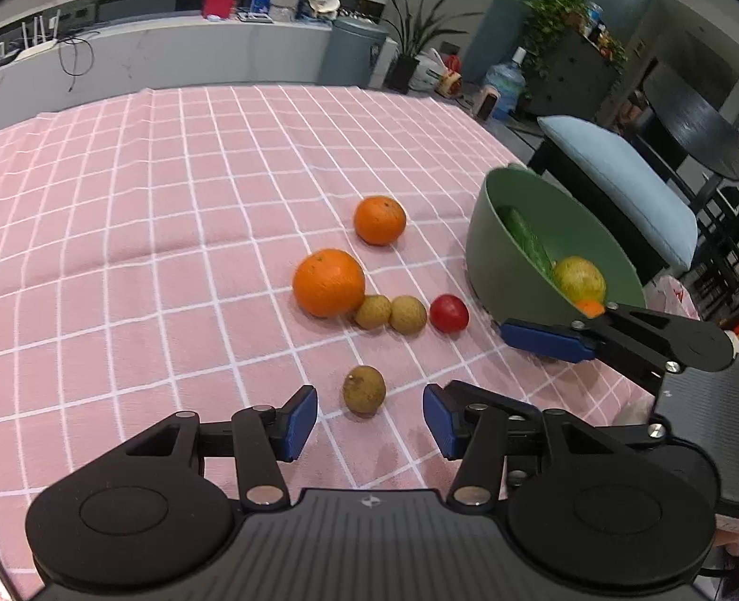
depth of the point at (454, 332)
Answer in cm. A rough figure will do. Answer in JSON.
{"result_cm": 26}
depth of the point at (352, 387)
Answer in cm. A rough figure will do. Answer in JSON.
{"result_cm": 20}
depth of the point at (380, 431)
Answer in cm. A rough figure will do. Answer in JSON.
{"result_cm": 20}
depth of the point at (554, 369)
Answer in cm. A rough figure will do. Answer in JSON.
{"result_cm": 28}
